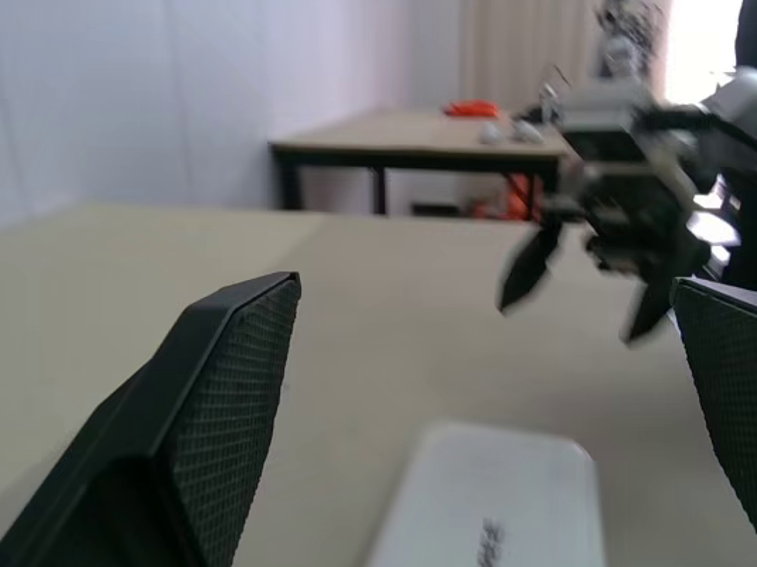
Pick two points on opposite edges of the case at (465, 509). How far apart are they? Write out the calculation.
Actual span: about 10.4 cm
Edges: (388, 509), (600, 509)
Apparent span = 600 - 388 = 212 px
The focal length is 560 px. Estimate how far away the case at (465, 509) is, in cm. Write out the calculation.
Depth = focal length * actual span / apparent span = 560 * 10.4 / 212 = 27.5 cm
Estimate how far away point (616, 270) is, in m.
0.331
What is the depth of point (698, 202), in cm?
29.8
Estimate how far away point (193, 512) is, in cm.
6.2
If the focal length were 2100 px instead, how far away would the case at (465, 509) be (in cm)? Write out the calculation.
Depth = focal length * actual span / apparent span = 2100 * 10.4 / 212 = 103.0 cm
